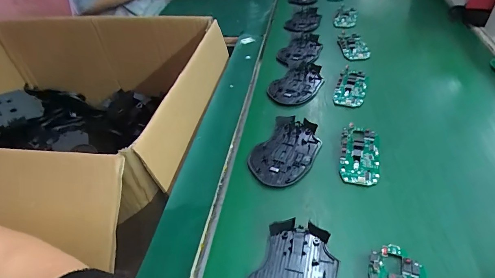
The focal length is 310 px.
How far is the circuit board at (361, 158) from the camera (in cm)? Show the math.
Endpoints: (352, 122), (349, 183)
Real size ≈ 7.4 cm
Apparent size = √((352 − 349)² + (183 − 122)²) = 61 px
Depth = focal length × real size / apparent size = 310 × 7.4 / 61 = 37.6 cm
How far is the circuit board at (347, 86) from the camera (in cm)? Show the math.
Endpoints: (348, 65), (337, 105)
Real size ≈ 6.5 cm
Apparent size = √((348 − 337)² + (105 − 65)²) = 41 px
Depth = focal length × real size / apparent size = 310 × 6.5 / 41 = 49.1 cm
